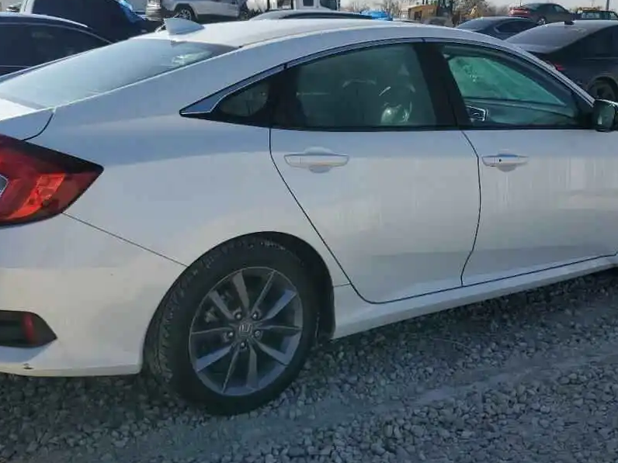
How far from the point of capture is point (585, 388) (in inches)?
137

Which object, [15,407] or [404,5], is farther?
[404,5]

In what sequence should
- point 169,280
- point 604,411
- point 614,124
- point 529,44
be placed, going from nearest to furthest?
point 169,280 → point 604,411 → point 614,124 → point 529,44

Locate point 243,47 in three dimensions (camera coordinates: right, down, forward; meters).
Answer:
(-0.27, -0.76, 3.18)

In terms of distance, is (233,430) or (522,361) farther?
(522,361)

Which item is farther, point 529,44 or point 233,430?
point 529,44

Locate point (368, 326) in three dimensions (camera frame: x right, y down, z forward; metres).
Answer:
(0.26, 0.41, 3.38)

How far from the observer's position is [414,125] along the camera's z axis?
11.3 feet

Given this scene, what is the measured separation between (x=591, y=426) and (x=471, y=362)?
676 mm

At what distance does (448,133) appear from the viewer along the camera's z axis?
3.53 m

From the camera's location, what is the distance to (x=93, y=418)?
312 cm

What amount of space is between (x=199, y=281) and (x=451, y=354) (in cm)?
151

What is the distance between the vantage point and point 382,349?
3.83 meters

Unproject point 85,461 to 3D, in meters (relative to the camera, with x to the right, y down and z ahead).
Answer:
(-0.82, 0.85, 2.86)

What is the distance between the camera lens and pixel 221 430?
10.1ft

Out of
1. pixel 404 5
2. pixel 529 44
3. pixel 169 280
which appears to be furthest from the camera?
pixel 404 5

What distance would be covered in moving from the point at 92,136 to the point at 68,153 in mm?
117

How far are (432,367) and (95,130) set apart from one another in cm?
191

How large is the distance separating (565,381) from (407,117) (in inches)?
54.8

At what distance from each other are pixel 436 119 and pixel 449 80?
0.22 m

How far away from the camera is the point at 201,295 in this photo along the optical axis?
2.88m

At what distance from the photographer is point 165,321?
284cm

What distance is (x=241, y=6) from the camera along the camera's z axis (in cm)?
3391
